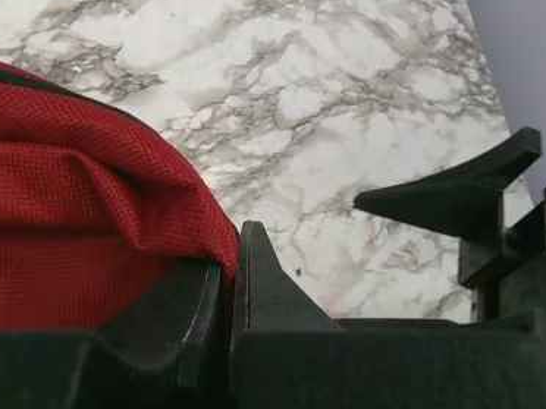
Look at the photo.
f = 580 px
**From the camera, how far is the point at (382, 28)?**
about 31.4 inches

**Depth of the point at (372, 96) from the viewer?**
about 30.1 inches

**Let me know the depth of the point at (150, 298).**
about 3.7 inches

**Find the depth of the point at (34, 211).**
about 5.1 inches

**Estimate how far the point at (479, 307) lies from the point at (345, 217) in the physical scene.**
about 13.8 inches

**i need the depth for the point at (131, 161)**
about 5.0 inches

**Tell me how far into the scene the point at (345, 217) sits, measured from the camera.**
about 27.7 inches

**Find the distance between the point at (372, 96) and the point at (131, 161).**
about 26.4 inches

